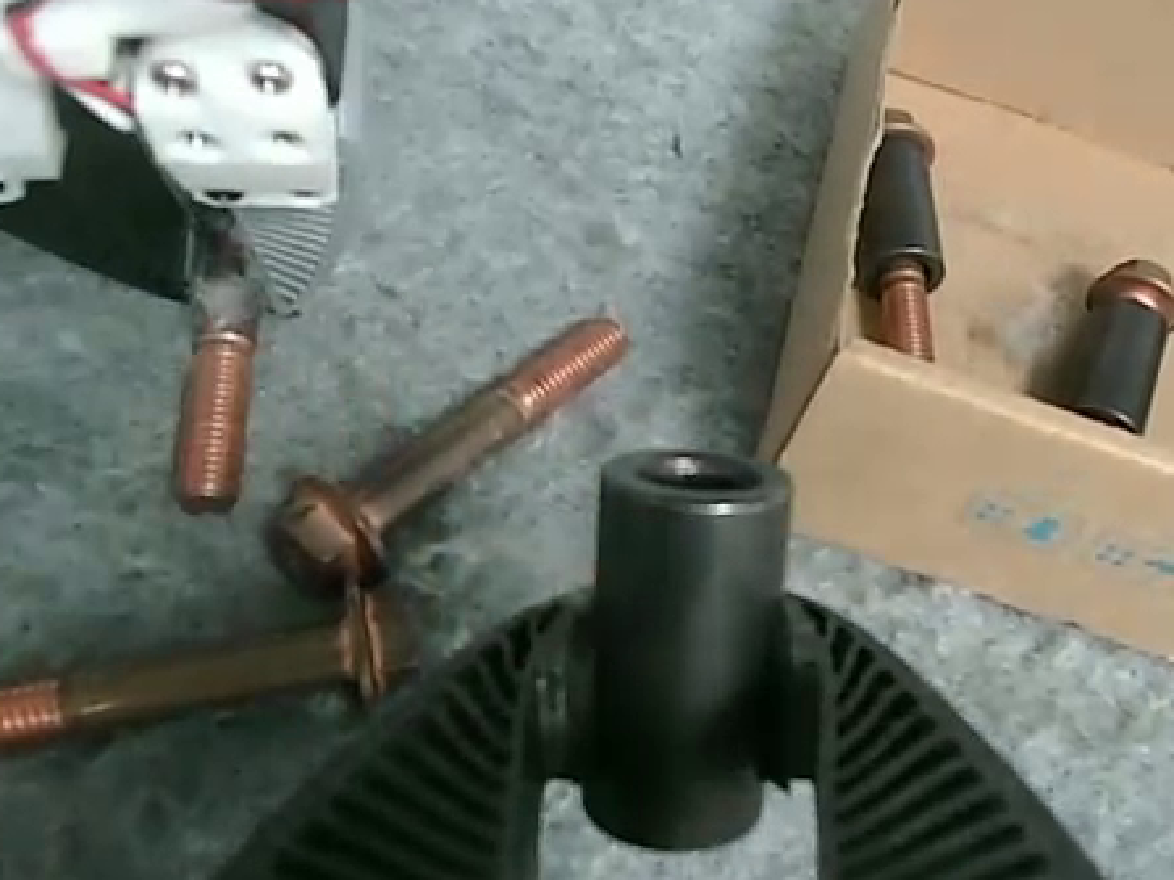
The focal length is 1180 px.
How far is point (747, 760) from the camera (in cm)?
11.8
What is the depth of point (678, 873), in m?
0.18
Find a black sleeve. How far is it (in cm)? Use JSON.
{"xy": [684, 608], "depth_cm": 11.1}
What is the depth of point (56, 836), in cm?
15.7
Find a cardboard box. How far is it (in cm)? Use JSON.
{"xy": [1138, 529], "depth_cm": 19.3}
